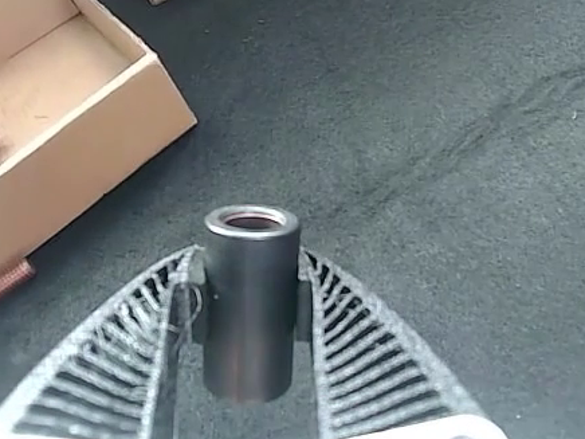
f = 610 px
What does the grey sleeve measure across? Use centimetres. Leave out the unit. 1.9
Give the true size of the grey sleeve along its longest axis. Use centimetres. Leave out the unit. 4.0
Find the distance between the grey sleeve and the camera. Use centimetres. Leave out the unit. 11.9
